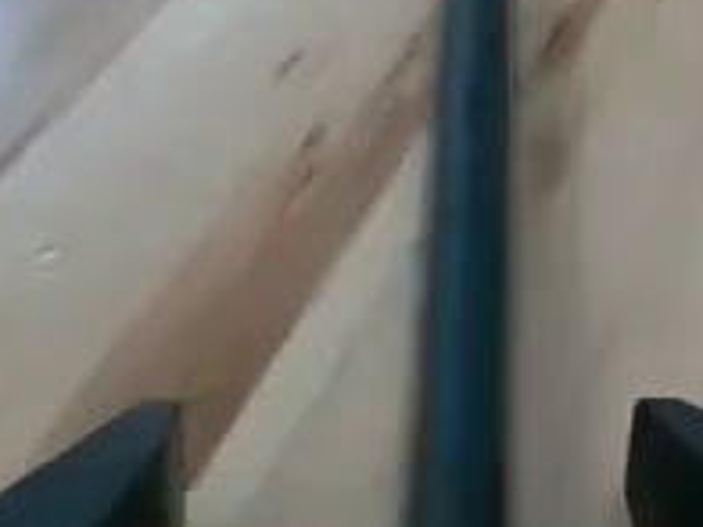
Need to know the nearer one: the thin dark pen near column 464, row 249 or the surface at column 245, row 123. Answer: thin dark pen near column 464, row 249
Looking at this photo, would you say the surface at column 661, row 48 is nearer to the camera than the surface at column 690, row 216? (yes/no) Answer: No
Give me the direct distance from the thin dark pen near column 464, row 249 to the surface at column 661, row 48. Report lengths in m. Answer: 0.050
